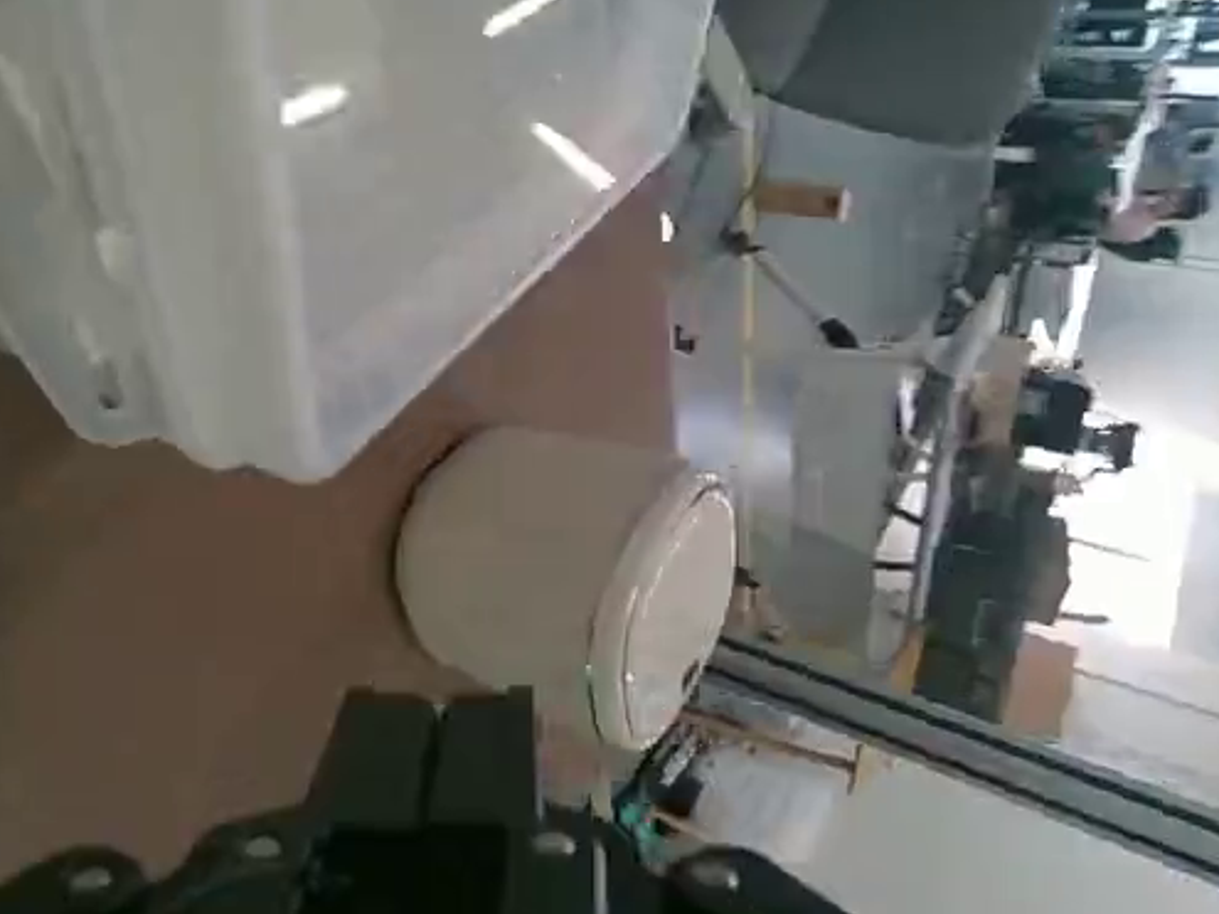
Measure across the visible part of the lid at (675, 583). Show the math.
True size ≈ 13.2 cm
Edge pixels: (604, 737), (721, 485)
Size in pixels = √((721 − 604)² + (737 − 485)²) = 278 px
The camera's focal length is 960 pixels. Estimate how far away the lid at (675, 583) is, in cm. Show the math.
Depth = focal length × true size ÷ size in pixels = 960 × 13.2 ÷ 278 = 45.6 cm
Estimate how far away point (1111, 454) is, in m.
4.572
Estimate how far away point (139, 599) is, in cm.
35.9
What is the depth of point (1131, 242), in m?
5.150
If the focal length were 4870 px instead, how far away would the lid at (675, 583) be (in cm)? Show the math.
Depth = focal length × true size ÷ size in pixels = 4870 × 13.2 ÷ 278 = 231.2 cm
